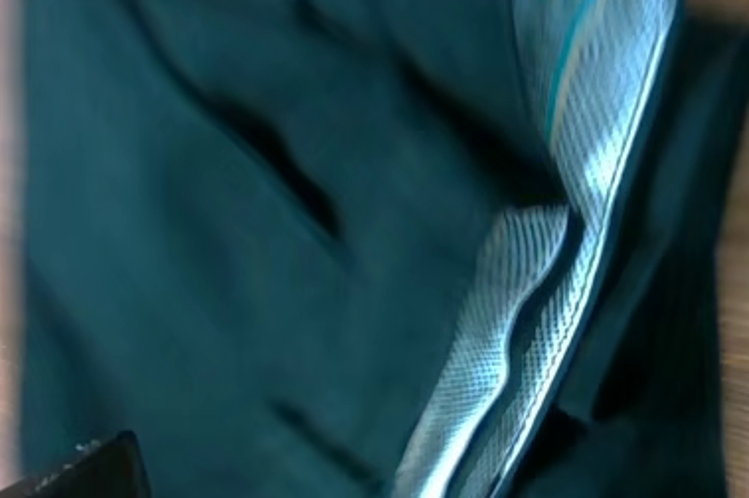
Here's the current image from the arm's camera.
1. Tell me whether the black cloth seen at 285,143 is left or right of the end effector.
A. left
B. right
A
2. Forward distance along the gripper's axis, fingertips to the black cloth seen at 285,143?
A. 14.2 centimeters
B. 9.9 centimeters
A
